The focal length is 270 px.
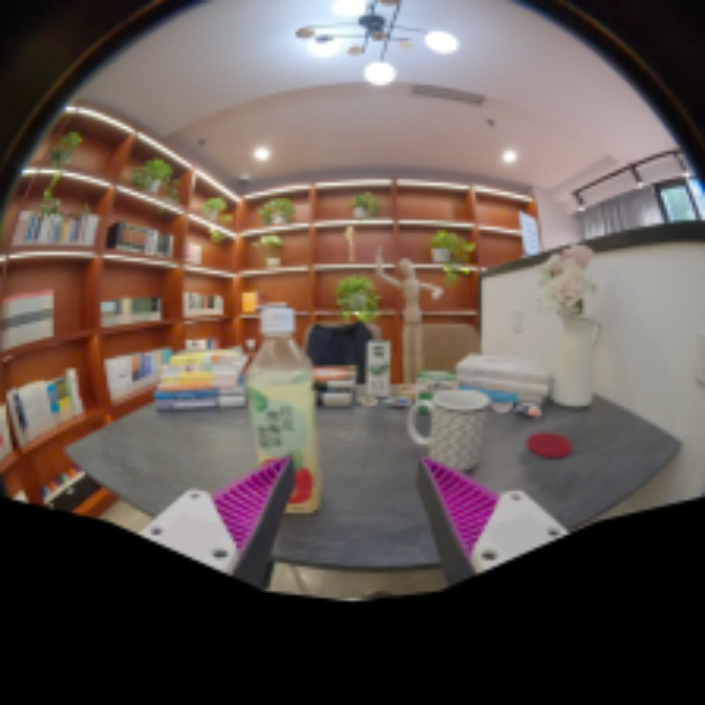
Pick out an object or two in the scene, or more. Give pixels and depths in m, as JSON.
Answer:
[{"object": "pale green mug", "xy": [454, 426], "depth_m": 0.311}, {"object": "grey table", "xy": [363, 479], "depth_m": 0.314}, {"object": "small white box", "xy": [498, 382], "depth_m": 0.549}, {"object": "red coaster", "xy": [552, 448], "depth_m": 0.316}]

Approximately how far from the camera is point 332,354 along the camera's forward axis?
1.29 m

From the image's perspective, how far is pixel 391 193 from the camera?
7.561 feet

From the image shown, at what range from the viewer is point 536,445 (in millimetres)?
340

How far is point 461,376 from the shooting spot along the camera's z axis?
0.61 metres

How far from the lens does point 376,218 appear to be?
2346mm

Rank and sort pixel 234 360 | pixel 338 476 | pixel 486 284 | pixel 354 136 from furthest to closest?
pixel 354 136 → pixel 486 284 → pixel 234 360 → pixel 338 476

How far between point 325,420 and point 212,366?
326 millimetres

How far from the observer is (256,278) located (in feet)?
8.95

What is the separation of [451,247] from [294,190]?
1.62m

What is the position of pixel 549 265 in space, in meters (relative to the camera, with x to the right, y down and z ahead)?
(0.469, -0.205, 0.512)

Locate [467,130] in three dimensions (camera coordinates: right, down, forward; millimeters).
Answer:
(905, -1764, 1492)

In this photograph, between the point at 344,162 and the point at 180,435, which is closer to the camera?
the point at 180,435

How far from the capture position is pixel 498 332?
1.22 meters

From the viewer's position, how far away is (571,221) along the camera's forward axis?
6.604ft

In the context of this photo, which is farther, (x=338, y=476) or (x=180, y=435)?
(x=180, y=435)

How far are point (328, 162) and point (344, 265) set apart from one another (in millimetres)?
1068

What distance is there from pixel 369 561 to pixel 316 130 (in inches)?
97.25
